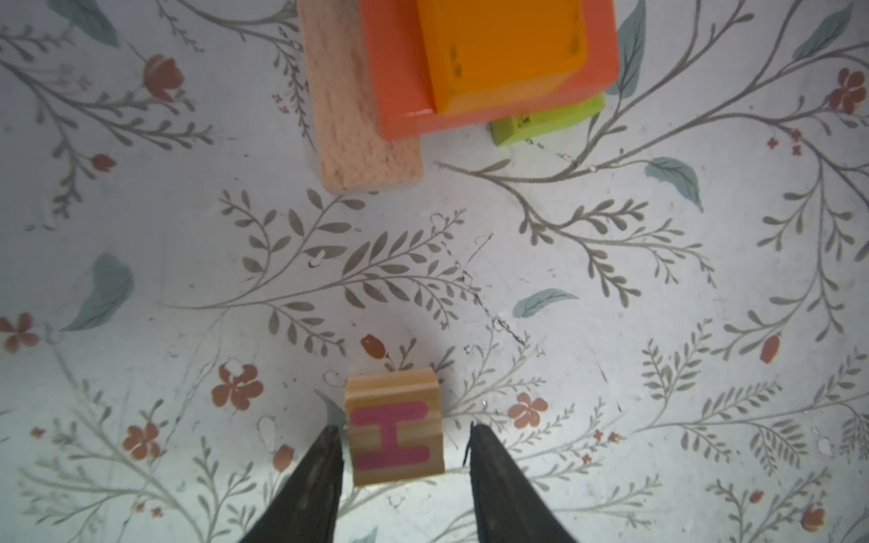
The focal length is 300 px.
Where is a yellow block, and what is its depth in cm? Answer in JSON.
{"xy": [390, 402], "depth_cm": 9.5}
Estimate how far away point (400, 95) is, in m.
0.071
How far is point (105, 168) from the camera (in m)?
0.094
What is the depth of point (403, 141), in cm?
8.7
